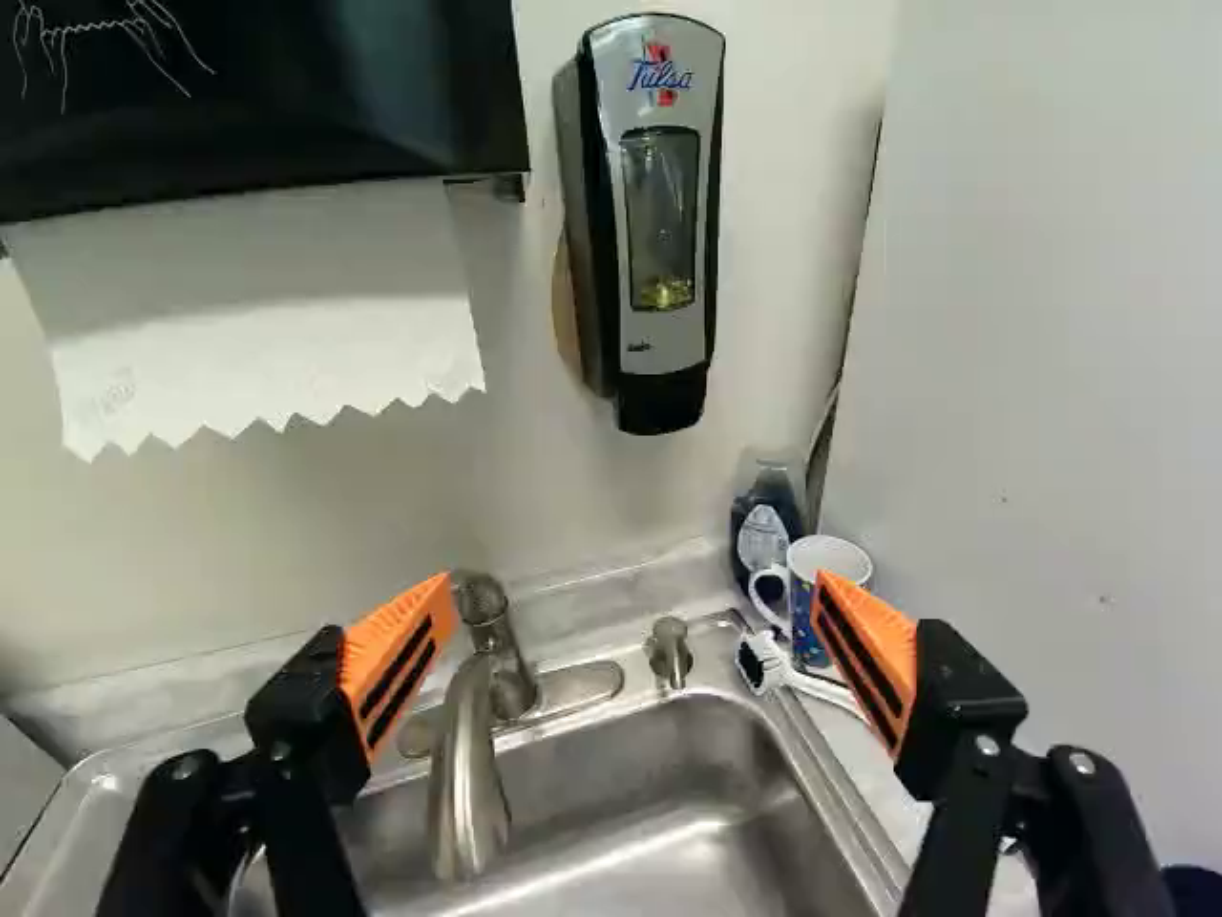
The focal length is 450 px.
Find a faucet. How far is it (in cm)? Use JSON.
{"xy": [468, 759], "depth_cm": 28.9}
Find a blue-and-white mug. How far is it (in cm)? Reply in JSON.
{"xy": [816, 553], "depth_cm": 52.0}
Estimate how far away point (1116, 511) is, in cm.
27.3
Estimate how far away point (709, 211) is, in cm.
35.2
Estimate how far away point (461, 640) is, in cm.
56.9
